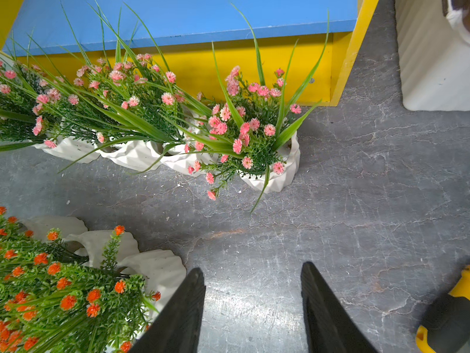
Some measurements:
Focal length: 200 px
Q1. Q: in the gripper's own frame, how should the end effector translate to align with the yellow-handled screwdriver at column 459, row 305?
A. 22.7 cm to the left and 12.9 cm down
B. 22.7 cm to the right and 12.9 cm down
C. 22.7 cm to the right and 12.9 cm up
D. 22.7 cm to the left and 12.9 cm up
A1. B.

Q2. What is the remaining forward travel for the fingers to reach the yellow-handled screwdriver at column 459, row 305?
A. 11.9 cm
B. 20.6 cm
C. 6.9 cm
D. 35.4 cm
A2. C.

